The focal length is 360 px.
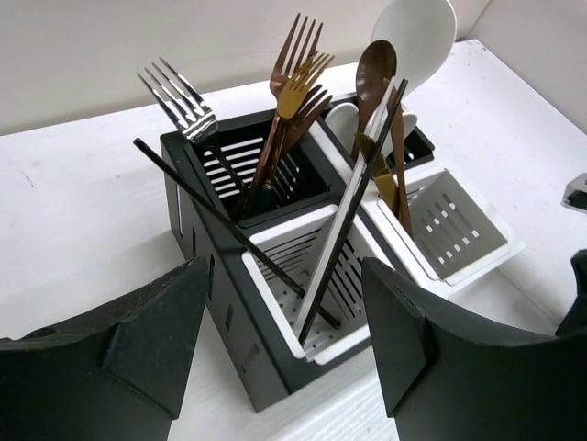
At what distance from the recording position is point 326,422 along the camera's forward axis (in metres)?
0.30

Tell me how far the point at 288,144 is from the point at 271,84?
4.9 cm

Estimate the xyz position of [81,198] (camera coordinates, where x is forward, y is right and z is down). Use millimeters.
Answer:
(348, -210, -26)

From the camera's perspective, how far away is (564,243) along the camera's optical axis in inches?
18.57

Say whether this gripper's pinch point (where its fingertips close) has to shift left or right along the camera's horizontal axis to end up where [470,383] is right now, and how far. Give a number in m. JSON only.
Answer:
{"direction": "right", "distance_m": 0.034}

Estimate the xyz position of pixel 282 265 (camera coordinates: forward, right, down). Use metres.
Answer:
(0.286, -0.011, 0.031)

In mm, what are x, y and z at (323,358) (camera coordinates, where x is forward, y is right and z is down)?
(194, 15, 72)

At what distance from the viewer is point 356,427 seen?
30.0 cm

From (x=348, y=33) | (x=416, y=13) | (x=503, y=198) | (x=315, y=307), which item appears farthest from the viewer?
(x=348, y=33)

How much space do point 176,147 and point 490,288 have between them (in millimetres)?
366

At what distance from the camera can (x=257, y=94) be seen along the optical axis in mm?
483

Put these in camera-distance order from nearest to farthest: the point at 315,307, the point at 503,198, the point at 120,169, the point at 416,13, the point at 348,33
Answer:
the point at 315,307 < the point at 416,13 < the point at 120,169 < the point at 503,198 < the point at 348,33

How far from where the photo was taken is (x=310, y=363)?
192 mm

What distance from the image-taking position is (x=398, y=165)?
0.26m

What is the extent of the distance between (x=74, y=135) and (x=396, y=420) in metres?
0.42

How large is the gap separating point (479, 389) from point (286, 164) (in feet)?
0.83

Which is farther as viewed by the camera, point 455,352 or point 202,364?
point 202,364

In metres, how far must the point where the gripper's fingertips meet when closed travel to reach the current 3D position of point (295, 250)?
0.12

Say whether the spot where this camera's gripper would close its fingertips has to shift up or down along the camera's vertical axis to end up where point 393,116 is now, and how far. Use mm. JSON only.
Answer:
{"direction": "up", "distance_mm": 86}

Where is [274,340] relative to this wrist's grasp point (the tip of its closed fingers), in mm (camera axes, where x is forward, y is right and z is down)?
(45, -6, 46)

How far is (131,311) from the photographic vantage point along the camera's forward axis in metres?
0.09

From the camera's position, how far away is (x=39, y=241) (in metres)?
0.32

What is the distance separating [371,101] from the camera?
308mm

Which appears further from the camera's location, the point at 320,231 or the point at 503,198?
the point at 503,198

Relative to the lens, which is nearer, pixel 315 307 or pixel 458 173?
pixel 315 307

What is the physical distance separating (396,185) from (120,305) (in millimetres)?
221

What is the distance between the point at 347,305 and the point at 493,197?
317 millimetres
